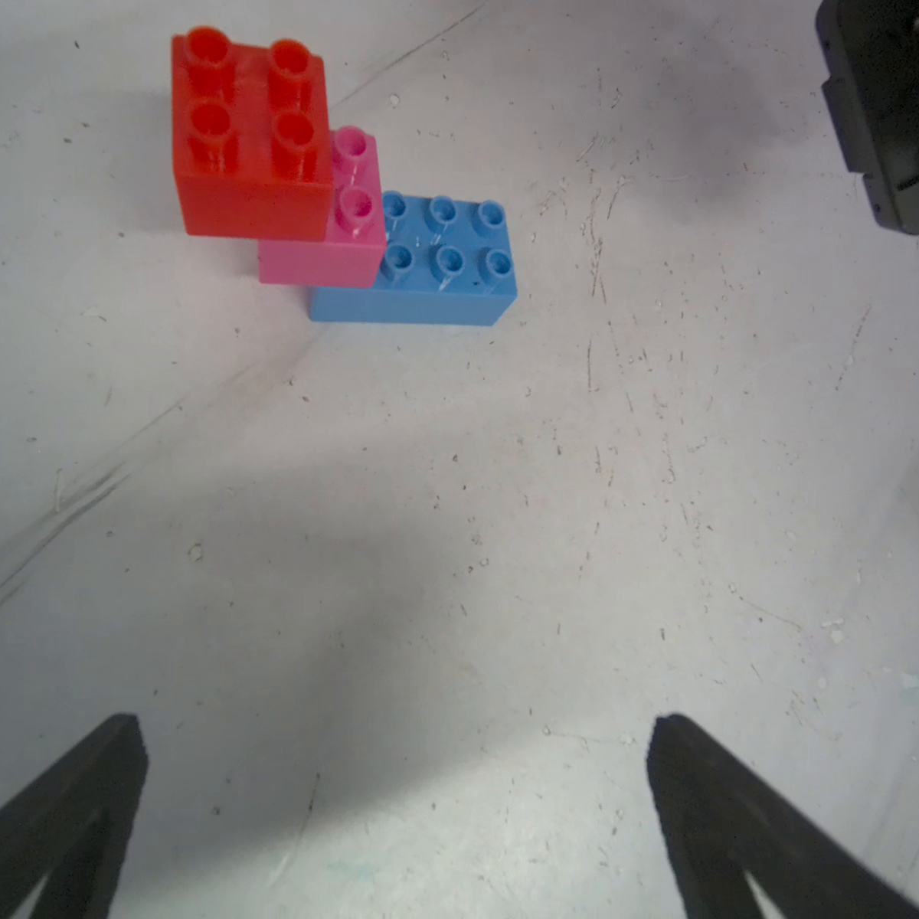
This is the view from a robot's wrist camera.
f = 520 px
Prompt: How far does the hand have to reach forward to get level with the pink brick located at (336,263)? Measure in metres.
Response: Only counting the approach direction, the pink brick located at (336,263) is forward of the fingertip plane by 0.078 meters.

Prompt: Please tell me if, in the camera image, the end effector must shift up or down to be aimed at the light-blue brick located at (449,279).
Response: The gripper, to aim squarely at the light-blue brick located at (449,279), must move in the image up.

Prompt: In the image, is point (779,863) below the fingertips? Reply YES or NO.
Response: YES.

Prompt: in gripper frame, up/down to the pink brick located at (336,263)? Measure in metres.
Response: In gripper coordinates, the vertical delta from the gripper's pointing axis to the pink brick located at (336,263) is 0.069 meters up.

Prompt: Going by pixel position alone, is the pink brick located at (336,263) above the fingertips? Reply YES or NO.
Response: YES.

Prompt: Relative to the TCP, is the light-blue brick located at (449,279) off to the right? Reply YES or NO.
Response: YES

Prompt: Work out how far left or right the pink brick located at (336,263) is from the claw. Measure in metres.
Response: With respect to the gripper tips, the lateral displacement of the pink brick located at (336,263) is 0.017 meters left.

